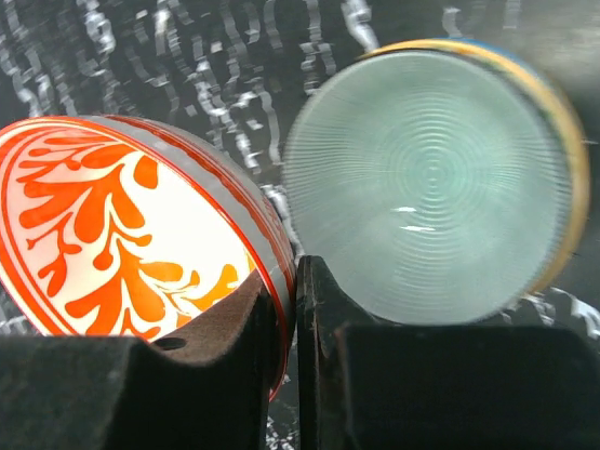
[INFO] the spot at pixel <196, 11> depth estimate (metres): 0.333
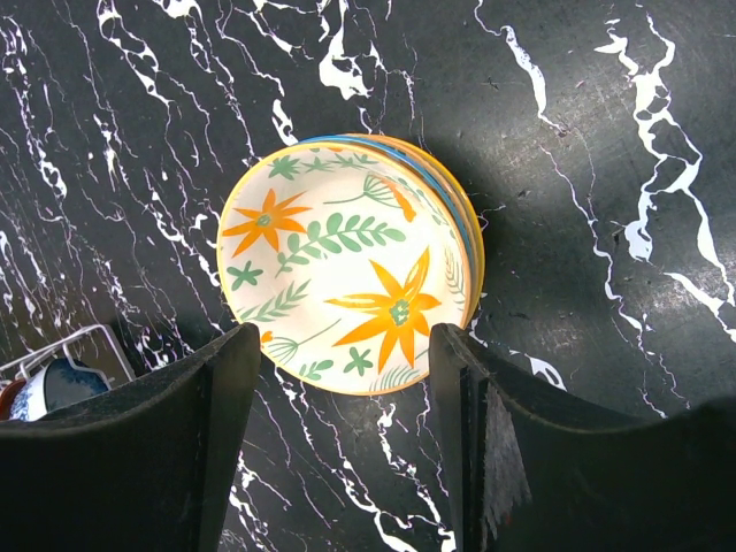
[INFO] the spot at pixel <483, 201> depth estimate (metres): 0.256
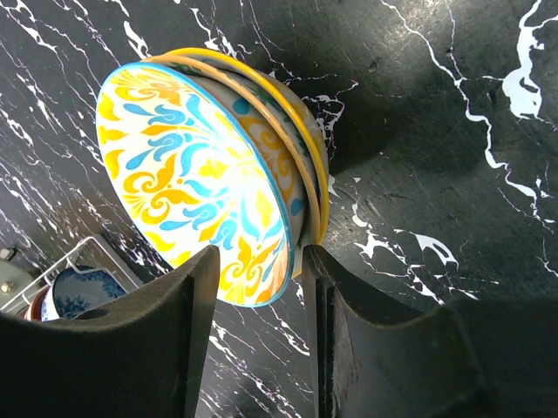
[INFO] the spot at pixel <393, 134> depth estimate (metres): 0.171
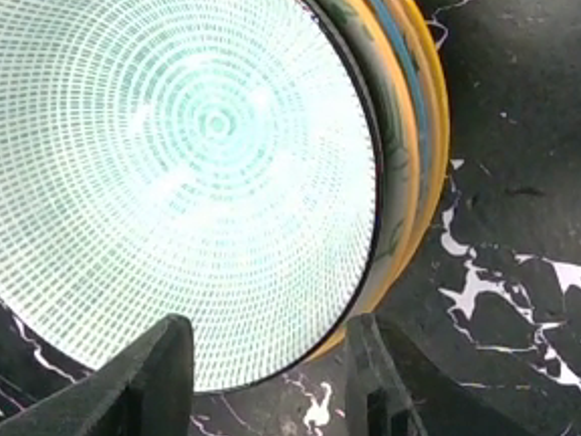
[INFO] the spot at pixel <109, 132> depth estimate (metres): 0.222
